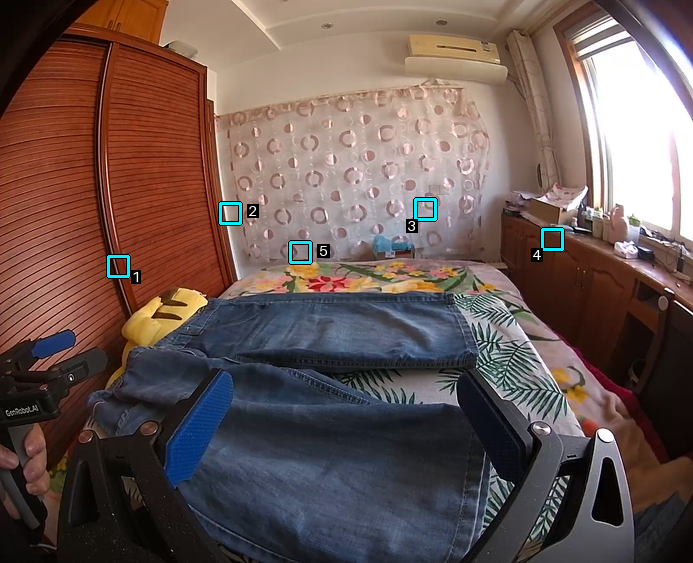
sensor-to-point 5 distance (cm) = 228
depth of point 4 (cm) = 122
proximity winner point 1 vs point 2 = point 1
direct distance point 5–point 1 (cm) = 167
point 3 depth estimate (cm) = 198
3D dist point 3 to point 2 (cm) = 171
